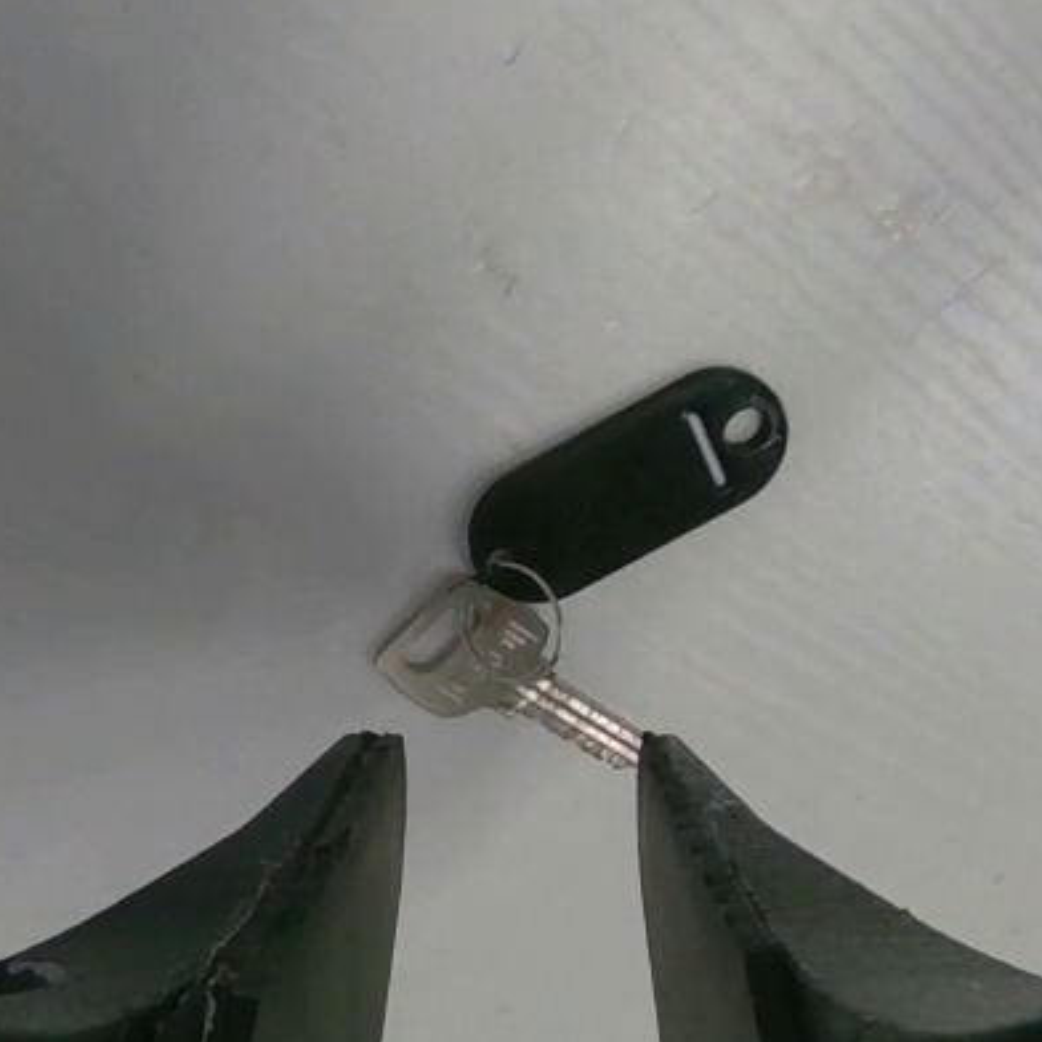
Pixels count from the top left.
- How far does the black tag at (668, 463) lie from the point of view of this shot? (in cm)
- 16.2 cm
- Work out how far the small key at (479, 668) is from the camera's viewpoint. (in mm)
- 180 mm
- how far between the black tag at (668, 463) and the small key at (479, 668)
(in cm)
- 4.4 cm
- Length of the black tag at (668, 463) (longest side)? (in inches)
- 1.9 in
